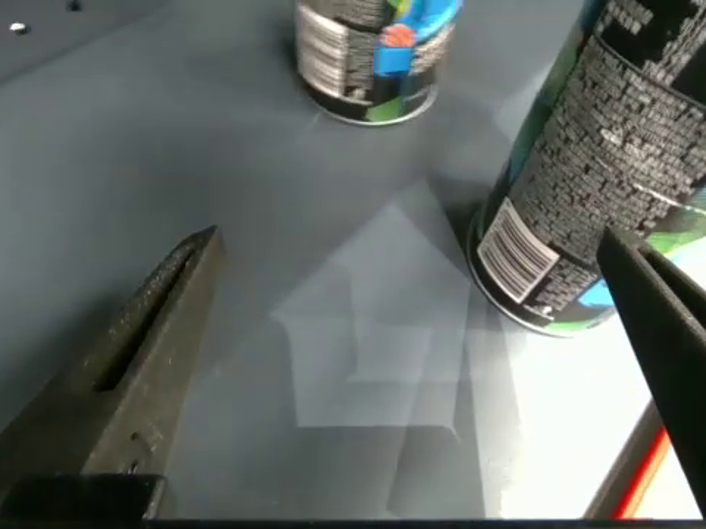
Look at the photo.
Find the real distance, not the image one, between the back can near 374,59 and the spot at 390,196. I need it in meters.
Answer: Around 0.057 meters.
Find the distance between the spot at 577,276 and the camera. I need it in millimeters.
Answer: Around 146 millimeters.
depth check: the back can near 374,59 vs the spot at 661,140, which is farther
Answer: The back can near 374,59.
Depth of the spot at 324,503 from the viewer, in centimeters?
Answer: Around 15.1 centimeters.
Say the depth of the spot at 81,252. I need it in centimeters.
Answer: Around 19.3 centimeters.
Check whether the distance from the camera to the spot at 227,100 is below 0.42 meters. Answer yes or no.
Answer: Yes.
